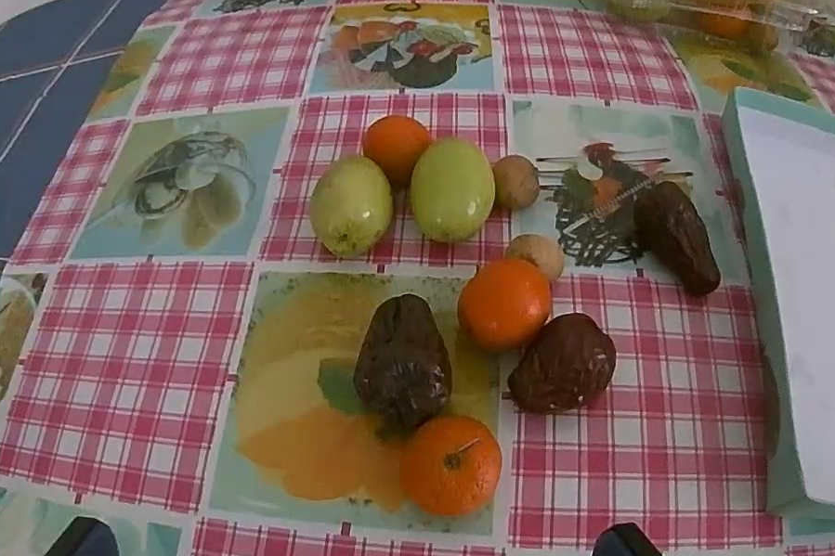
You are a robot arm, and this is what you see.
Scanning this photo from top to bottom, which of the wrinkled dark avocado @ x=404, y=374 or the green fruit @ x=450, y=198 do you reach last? the wrinkled dark avocado
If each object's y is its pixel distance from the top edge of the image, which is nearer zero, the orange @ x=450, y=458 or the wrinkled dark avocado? the wrinkled dark avocado
